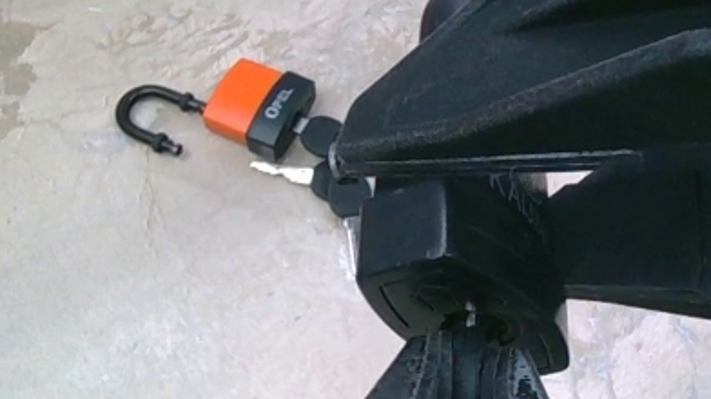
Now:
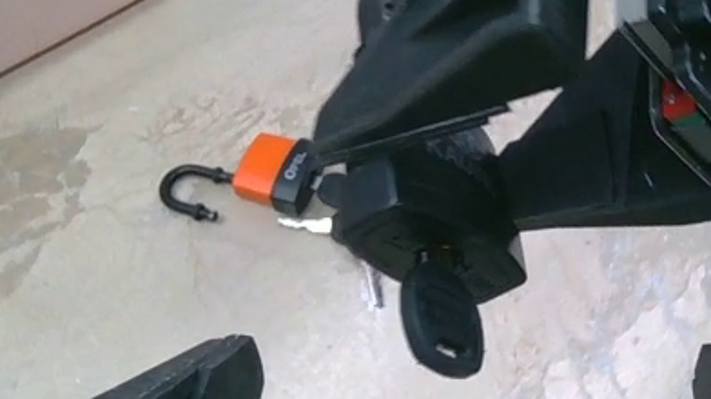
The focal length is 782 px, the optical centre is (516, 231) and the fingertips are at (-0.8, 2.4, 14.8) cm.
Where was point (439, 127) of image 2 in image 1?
[530, 159]
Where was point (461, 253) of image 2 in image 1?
[503, 323]
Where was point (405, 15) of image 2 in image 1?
out of view
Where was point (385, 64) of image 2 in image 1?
[464, 58]
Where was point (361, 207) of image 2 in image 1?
[395, 247]
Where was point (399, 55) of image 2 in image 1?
[489, 50]
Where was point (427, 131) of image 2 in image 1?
[509, 161]
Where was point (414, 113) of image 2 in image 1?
[503, 135]
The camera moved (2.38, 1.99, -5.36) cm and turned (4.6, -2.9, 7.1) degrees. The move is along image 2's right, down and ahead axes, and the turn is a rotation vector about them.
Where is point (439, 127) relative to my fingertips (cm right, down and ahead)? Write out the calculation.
Same point in image 1: (530, 159)
Lens distortion: small
With the camera's turn undone = (530, 159) rotated by (-4.6, 2.9, -7.1) degrees = (564, 218)
Parallax in x = 564 - 439 = 125 px
Pixels from centre = 564 - 516 = 48 px
Depth = (focal length * move right - pixels from centre * move ahead) / parallax = (782 * 2.38 - 48 * (-5.36)) / 125 = (1861.16 - (-257.28)) / 125 = 2118.44 / 125 = 16.9 cm
Right of the camera = (x - centre x) * depth / focal length = (439 - 516) * 16.9 / 782 = -1.7 cm
Down from the camera = (y - centre y) * depth / focal length = (127 - 231) * 16.9 / 782 = -2.2 cm
From the fingertips = (right, down, depth) - fingertips = (-1.7, -2.2, 16.9) - (-0.8, 2.4, 14.8) = (-0.9, -4.6, 2.1) cm
Between the fingers? no
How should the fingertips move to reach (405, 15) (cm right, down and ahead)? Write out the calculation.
Same point in image 1: out of view, so can't triangulate
Depth by eye ~ 18.7 cm
Right of the camera = (x - centre x) * depth / focal length = (405 - 516) * 18.7 / 782 = -2.7 cm
Down from the camera = (y - centre y) * depth / focal length = (15 - 231) * 18.7 / 782 = -5.2 cm
From the fingertips = (right, down, depth) - fingertips = (-2.7, -5.2, 18.7) - (-0.8, 2.4, 14.8) = (-1.9, -7.6, 3.9) cm
Between the fingers? no
